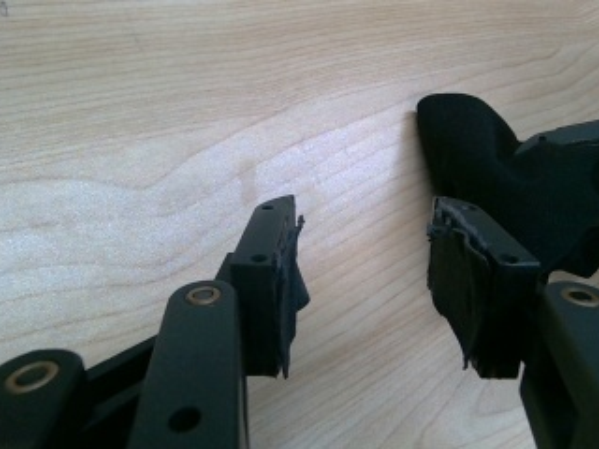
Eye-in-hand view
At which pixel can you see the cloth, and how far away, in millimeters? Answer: x=480, y=158, 147 mm
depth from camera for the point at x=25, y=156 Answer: 124 mm
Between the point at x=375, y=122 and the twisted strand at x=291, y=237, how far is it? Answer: No twisted strand in view, so I can't say.
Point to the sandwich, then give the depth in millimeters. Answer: I don't see the sandwich anywhere in the frame.
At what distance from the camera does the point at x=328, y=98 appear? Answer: 159 mm
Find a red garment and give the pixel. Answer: This image doesn't seem to have a red garment in it.
